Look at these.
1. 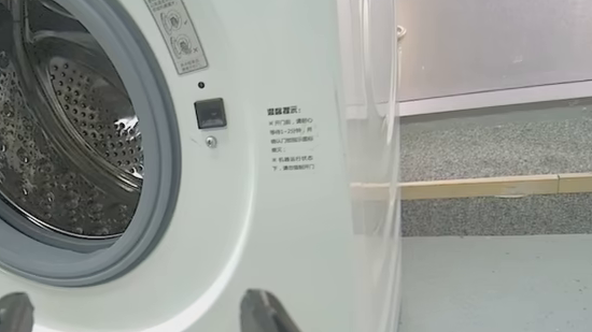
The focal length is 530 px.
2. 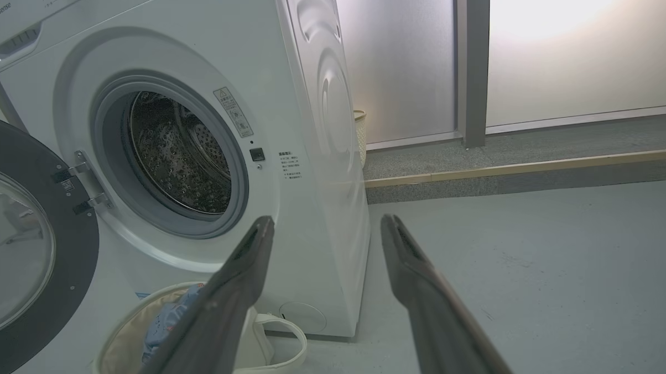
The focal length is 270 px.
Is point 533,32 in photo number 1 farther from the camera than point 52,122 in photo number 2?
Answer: yes
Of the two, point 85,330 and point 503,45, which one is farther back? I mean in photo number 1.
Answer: point 503,45
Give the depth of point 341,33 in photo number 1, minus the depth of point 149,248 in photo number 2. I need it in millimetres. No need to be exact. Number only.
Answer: -256
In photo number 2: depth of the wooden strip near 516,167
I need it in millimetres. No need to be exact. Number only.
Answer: 1030
